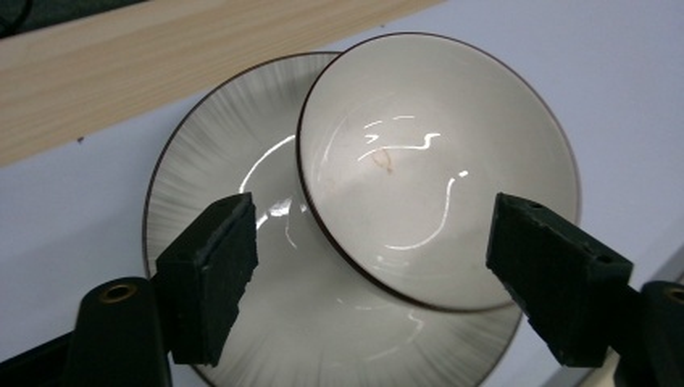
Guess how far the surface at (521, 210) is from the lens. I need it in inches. About 3.5 in
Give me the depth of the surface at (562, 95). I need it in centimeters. About 26.4 cm
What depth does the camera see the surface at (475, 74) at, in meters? About 0.158 m
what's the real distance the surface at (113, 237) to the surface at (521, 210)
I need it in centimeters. About 17.7 cm
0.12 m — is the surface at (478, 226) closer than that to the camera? Nope
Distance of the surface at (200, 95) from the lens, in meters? About 0.200 m
